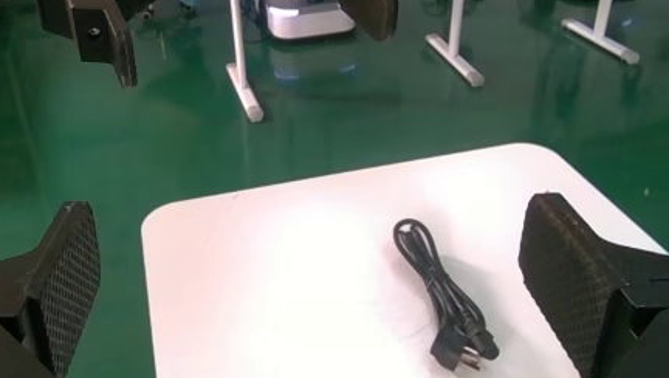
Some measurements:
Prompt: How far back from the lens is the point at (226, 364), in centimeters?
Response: The camera is 64.9 cm from the point at (226, 364).

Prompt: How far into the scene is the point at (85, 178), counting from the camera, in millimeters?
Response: Roughly 2023 mm.

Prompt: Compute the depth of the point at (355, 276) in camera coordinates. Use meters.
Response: Maybe 0.762 m.

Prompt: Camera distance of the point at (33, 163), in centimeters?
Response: I'd say 209.3 cm.

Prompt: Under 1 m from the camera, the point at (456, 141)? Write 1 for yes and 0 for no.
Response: 0

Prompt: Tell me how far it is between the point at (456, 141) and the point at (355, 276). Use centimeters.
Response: ~156.2 cm

